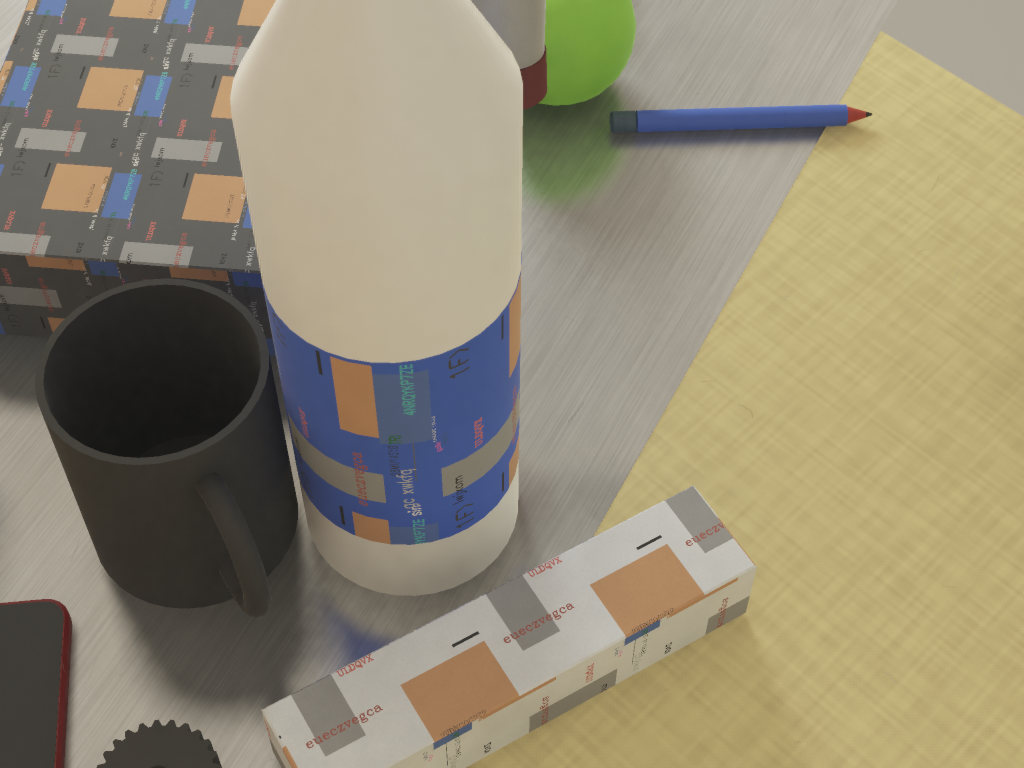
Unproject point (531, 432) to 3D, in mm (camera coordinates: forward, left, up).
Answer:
(705, -8, -21)

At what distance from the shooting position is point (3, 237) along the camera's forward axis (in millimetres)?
693

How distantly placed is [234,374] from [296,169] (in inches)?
7.81

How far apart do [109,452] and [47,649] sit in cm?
8.5

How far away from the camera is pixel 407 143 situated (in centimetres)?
46.5

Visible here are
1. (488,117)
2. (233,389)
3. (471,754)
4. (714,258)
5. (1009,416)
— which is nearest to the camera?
(488,117)

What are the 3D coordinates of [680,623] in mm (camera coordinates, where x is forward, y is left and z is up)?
(625, -64, -91)

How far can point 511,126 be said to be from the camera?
0.487 m

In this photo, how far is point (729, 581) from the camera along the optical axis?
621 millimetres

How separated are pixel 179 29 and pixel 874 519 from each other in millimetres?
386

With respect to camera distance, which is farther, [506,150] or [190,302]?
[190,302]

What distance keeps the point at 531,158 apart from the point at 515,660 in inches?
11.41

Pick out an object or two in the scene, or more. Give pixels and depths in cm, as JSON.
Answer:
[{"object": "pen", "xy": [734, 118], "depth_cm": 80.4}]

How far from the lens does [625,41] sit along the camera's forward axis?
0.786 metres

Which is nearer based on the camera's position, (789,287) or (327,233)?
(327,233)

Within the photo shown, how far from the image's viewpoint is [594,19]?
2.528 ft

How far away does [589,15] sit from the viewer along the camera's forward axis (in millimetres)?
769

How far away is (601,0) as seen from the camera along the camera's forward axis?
2.536 feet
